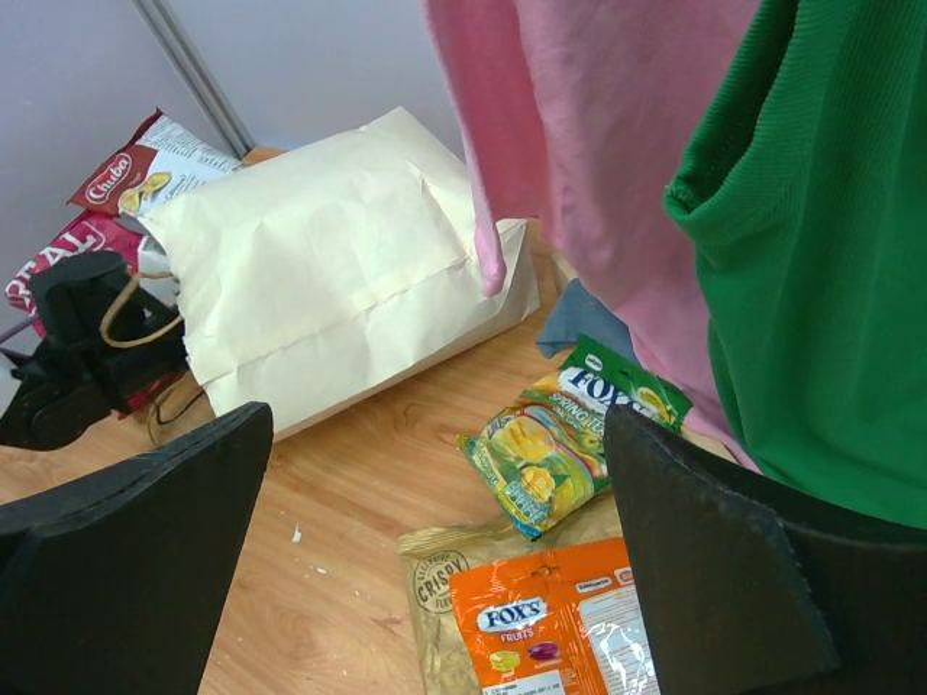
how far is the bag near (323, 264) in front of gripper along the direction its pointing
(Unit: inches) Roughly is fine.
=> 11
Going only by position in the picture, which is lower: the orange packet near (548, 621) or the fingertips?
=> the orange packet near (548, 621)
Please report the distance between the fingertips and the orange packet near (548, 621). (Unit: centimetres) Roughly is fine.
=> 25
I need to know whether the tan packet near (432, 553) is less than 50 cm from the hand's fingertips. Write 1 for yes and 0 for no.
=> 1
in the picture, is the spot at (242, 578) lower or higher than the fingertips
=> lower
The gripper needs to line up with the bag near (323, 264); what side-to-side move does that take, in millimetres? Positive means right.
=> -107
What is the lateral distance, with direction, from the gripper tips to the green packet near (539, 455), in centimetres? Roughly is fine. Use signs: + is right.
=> 7
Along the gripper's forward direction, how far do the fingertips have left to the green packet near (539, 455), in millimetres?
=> 124
